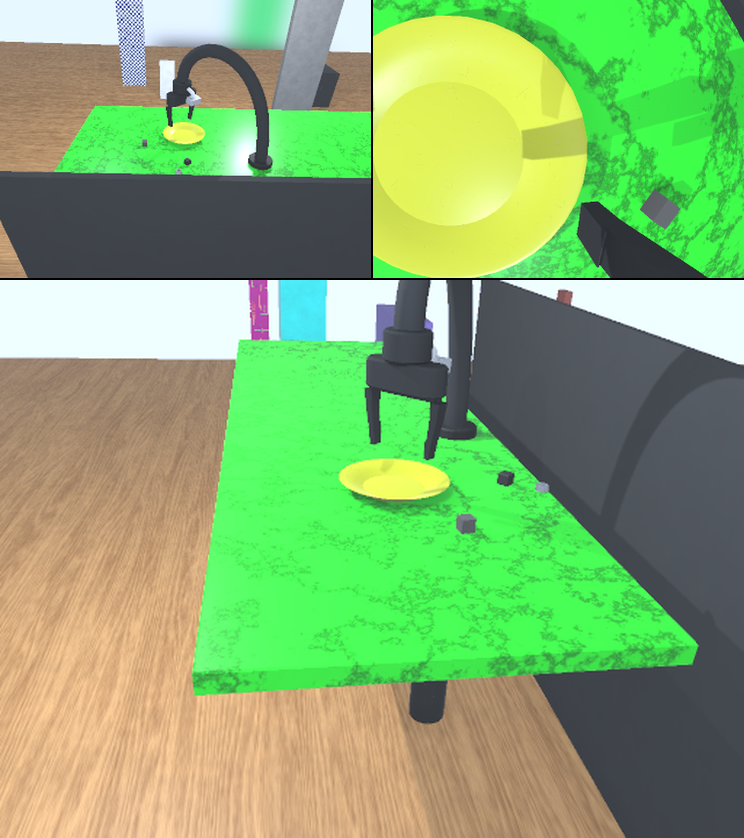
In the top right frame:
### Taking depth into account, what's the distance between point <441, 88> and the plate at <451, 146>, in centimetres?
A string stretched from point <441, 88> to the plate at <451, 146> would measure 3.8 centimetres.

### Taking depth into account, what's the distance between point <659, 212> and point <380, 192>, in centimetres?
A string stretched from point <659, 212> to point <380, 192> would measure 21.0 centimetres.

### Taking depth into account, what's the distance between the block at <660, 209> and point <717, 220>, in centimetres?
A string stretched from the block at <660, 209> to point <717, 220> would measure 12.5 centimetres.

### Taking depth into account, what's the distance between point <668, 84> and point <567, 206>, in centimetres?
A string stretched from point <668, 84> to point <567, 206> would measure 12.2 centimetres.

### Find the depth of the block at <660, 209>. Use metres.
The estimated depth of the block at <660, 209> from the camera is 0.218 metres.

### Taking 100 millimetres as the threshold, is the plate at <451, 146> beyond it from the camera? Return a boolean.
true

